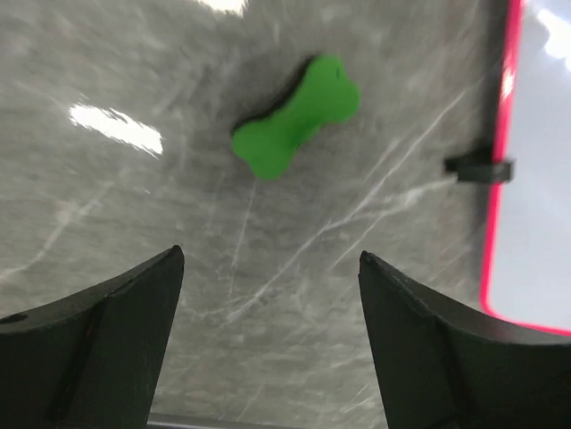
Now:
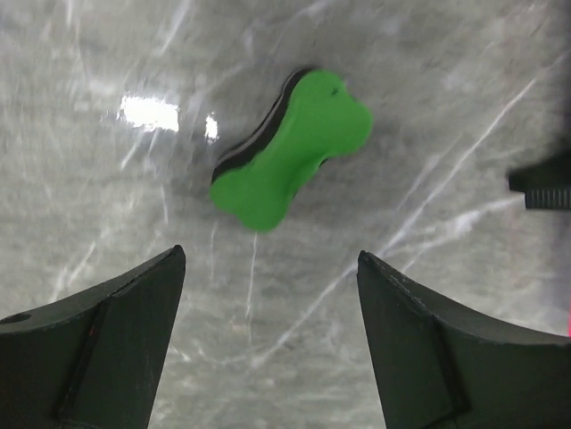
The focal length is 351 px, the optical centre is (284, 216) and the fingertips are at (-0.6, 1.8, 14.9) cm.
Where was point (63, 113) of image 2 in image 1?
[116, 58]
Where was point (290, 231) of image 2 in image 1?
[281, 188]
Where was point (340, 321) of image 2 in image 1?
[309, 278]
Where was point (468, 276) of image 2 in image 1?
[411, 245]
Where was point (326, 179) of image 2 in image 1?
[316, 146]
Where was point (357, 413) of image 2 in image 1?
[311, 375]
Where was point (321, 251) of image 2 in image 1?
[303, 210]
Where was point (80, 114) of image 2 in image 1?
[130, 61]
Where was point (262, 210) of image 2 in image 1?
[270, 162]
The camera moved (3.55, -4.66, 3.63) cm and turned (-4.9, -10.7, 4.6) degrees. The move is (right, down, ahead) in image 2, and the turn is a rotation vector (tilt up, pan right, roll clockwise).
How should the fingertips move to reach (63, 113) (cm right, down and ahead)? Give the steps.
In image 1: (116, 58)
Lens distortion: small
With the camera's turn undone = (116, 58) rotated by (4.9, 10.7, -4.6) degrees = (173, 45)
Shift in x = 173 - 63 = 110 px
Pixels from centre = 173 - 284 = -111 px
Depth = (focal length × move right - pixels from centre × move ahead) / shift = (351 × 3.55 - (-111) × 3.63) / 110 = (1246.05 - (-402.93)) / 110 = 1648.98 / 110 = 15.0 cm
Right of the camera ≈ -9.6 cm
Down from the camera ≈ -4.5 cm
Offset = (right, down, depth) - fingertips = (-9.6, -4.5, 15.0) - (-0.6, 1.8, 14.9) = (-9.0, -6.3, 0.1) cm
Would closing now pinch that exact spot? no
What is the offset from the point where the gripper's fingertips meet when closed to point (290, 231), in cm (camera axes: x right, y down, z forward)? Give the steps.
In image 1: (281, 188)
Lens distortion: small
With the camera's turn undone = (281, 188) rotated by (4.9, 10.7, -4.6) degrees = (344, 154)
Shift in y = 154 - 231 = -77 px
Pixels from centre = 154 - 216 = -62 px
Depth = (focal length × move down - pixels from centre × move ahead) / shift = (351 × (-4.66) - (-62) × 3.63) / (-77) = (-1635.66 - (-225.06)) / (-77) = -1410.6 / (-77) = 18.3 cm
Right of the camera = (x - centre x) × depth / focal length = (290 - 284) × 18.3 / 351 = 0.3 cm
Down from the camera = (y - centre y) × depth / focal length = (231 - 216) × 18.3 / 351 = 0.8 cm
Offset = (right, down, depth) - fingertips = (0.3, 0.8, 18.3) - (-0.6, 1.8, 14.9) = (0.9, -1.0, 3.4) cm
Would closing now pinch that exact spot? no
